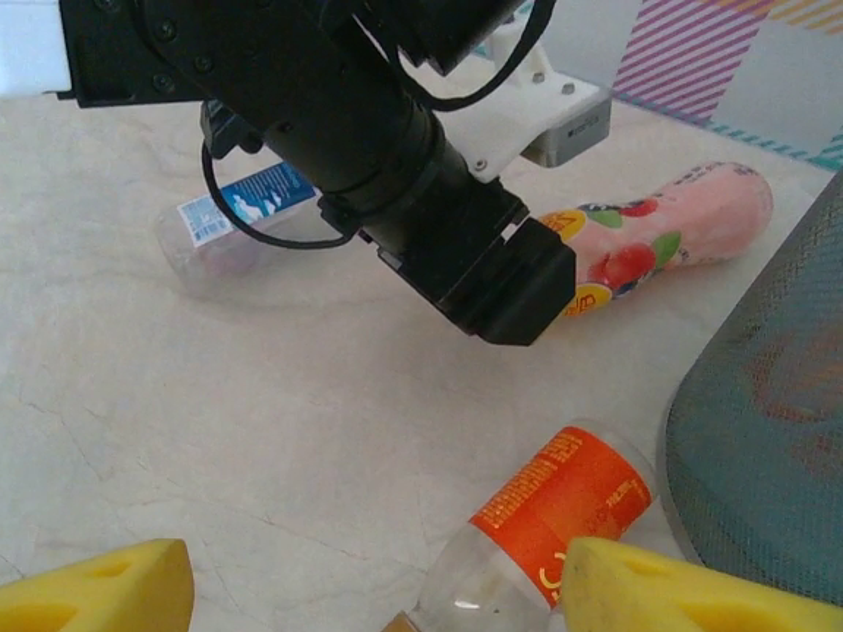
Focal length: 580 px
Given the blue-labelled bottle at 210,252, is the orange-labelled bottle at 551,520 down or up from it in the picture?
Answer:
Down
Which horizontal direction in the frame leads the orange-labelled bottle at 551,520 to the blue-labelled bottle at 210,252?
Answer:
Left
